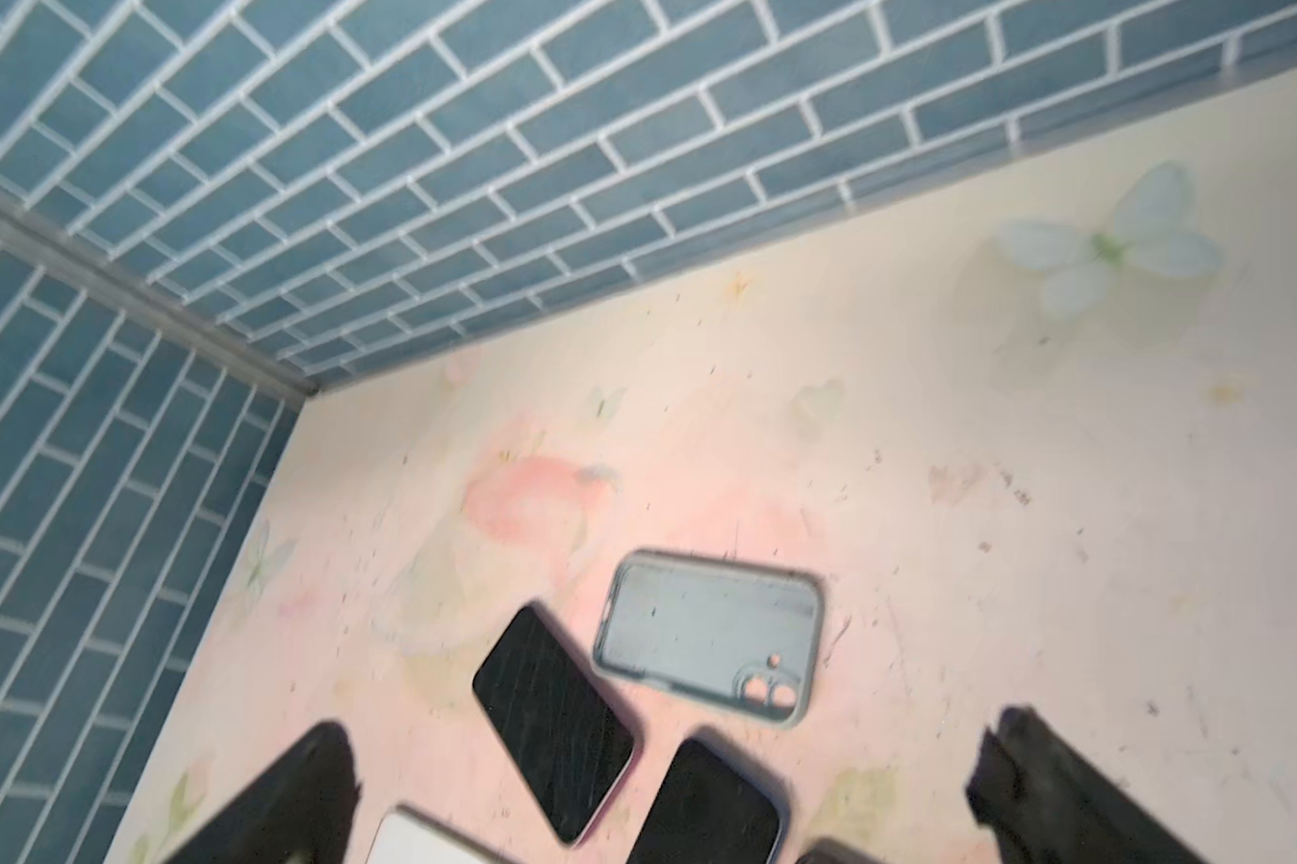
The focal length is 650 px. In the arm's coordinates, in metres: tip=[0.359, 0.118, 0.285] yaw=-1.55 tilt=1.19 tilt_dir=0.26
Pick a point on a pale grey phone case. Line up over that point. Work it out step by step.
Pale grey phone case: pixel (705, 627)
Going straight down, the gripper lands at: (985, 852)
Error right in the image: about -0.132 m
Error up in the image: about 0.114 m
Image right, in the arm's axes = (cos(yaw), sin(yaw)) = (cos(-1.55), sin(-1.55)) = (0.021, -1.000)
Image up, in the arm's axes = (-sin(yaw), cos(yaw)) = (1.000, 0.021)
Move = error right * image right + error up * image up = -0.132 * (0.021, -1.000) + 0.114 * (1.000, 0.021) = (0.111, 0.134) m
Target = tip + move = (0.359, 0.118) + (0.111, 0.134) = (0.470, 0.252) m
Distance to move = sqrt(0.111^2 + 0.134^2) = 0.174 m
Lined up already (within 0.02 m)? 0.174 >= 0.02, so no
